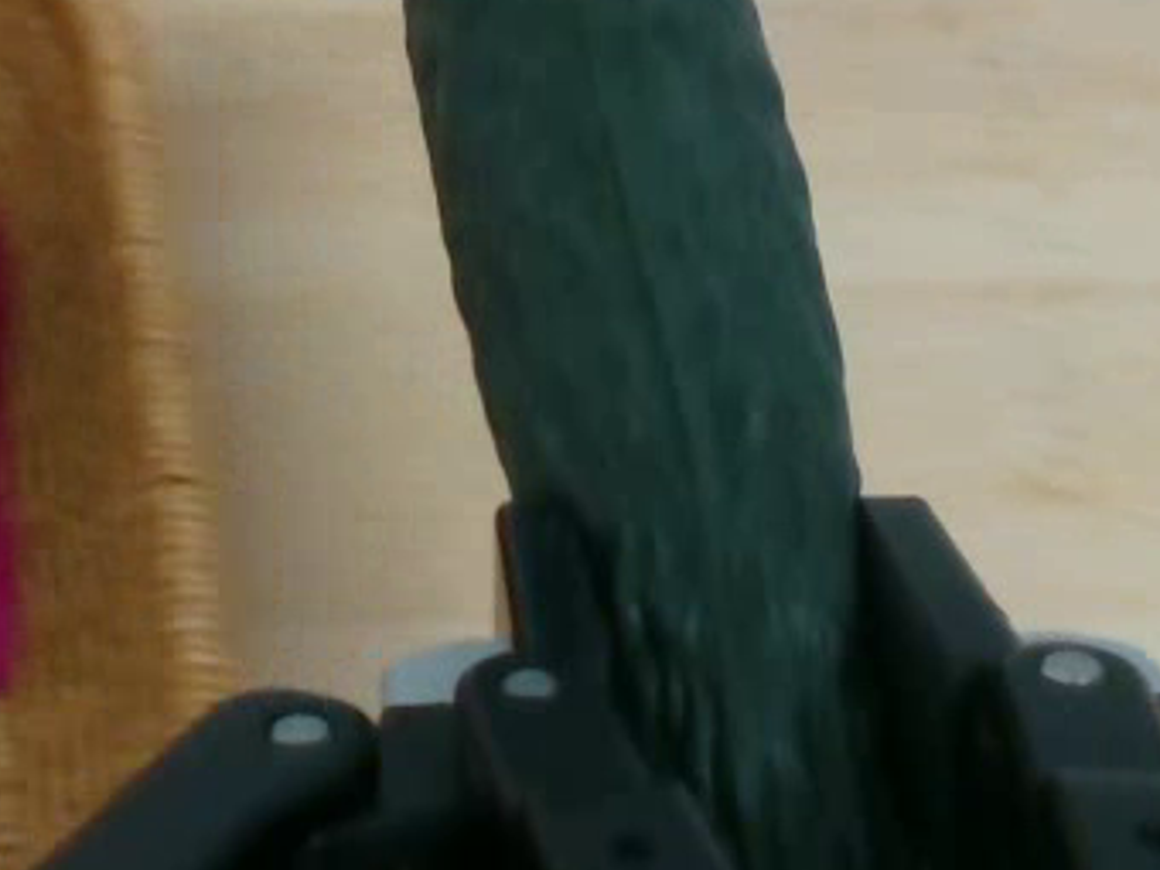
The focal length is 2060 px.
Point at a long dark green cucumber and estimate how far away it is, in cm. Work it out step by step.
Pixel: (622, 182)
Opposite edges: (455, 284), (809, 211)
Span in the image = √((809 − 455)² + (284 − 211)²) = 361 px
True span ≈ 3.4 cm
Depth = focal length × true span / span in the image = 2060 × 3.4 / 361 = 19.4 cm
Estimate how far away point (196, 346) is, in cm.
41.7
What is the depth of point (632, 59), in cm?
19.0
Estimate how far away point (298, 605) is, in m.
0.387
